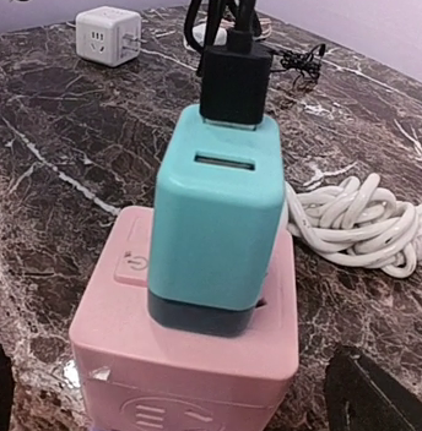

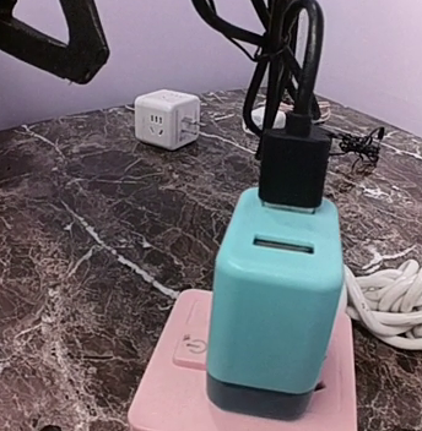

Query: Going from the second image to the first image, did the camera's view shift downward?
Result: yes
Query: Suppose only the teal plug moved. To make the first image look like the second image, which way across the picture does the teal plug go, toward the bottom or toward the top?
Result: toward the bottom
